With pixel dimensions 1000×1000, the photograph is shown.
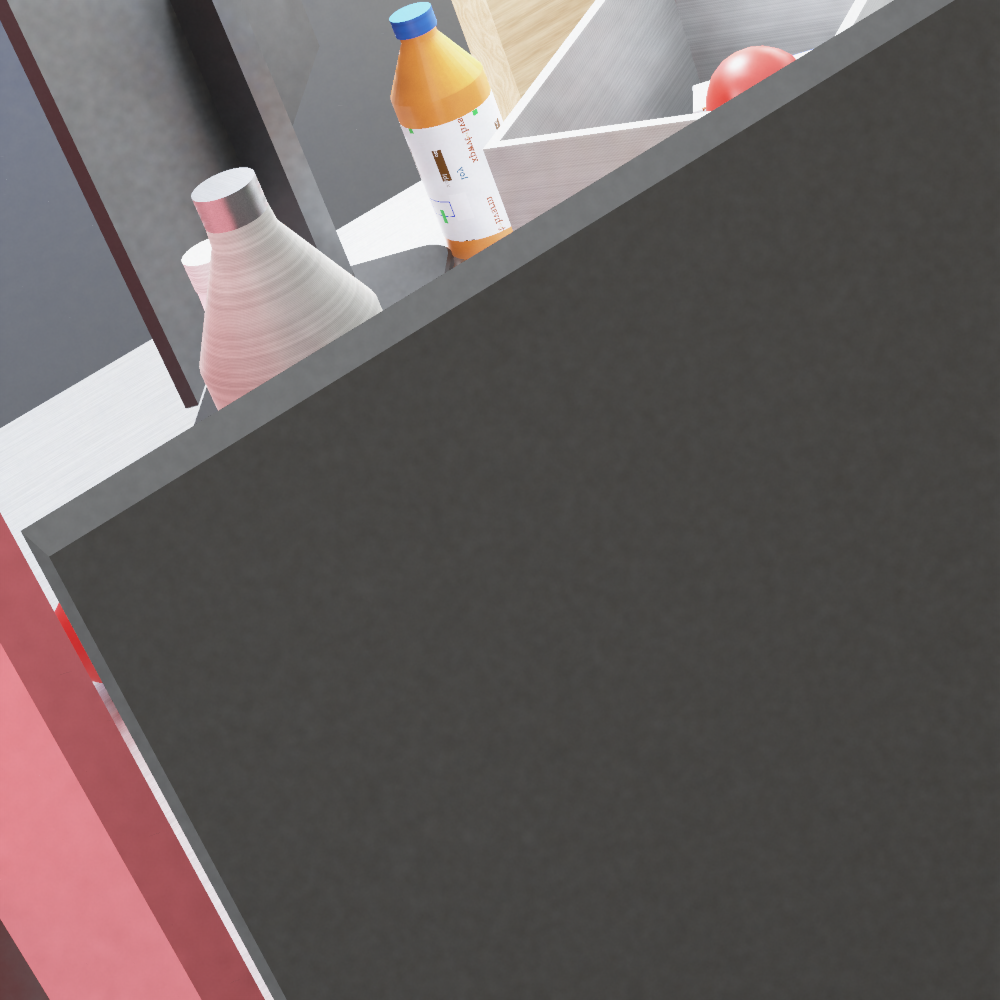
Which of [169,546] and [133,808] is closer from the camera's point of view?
[169,546]

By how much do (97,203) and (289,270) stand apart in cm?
24.2

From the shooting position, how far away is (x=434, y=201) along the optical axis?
1.585 metres

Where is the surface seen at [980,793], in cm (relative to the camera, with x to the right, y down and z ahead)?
(15.9, 9.7, 74.7)

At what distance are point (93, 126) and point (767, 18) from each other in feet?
1.686

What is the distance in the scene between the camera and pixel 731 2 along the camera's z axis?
1521mm

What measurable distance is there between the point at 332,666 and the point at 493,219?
1.009 metres

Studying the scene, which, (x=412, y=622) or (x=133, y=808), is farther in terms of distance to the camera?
(x=133, y=808)

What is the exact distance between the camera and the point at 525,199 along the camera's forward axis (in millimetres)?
1317

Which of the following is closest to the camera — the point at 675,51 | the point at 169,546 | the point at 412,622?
the point at 169,546

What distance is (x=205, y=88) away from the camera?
141.6cm

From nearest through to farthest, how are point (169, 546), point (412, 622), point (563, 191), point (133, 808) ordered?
point (169, 546), point (412, 622), point (133, 808), point (563, 191)

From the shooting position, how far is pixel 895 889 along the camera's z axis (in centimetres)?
74.0

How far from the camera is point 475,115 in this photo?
5.062 ft

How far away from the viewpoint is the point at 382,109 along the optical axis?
3.777 m

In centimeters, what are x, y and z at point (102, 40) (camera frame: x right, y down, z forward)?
(-22.1, -25.6, 126.1)

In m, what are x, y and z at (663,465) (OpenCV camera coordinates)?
(0.046, -0.010, 0.635)

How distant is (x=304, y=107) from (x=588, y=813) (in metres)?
3.358

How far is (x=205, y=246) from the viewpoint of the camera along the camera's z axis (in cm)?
116.0

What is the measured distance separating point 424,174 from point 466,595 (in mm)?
993

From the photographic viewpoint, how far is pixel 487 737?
632mm

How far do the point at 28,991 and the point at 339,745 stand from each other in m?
1.658
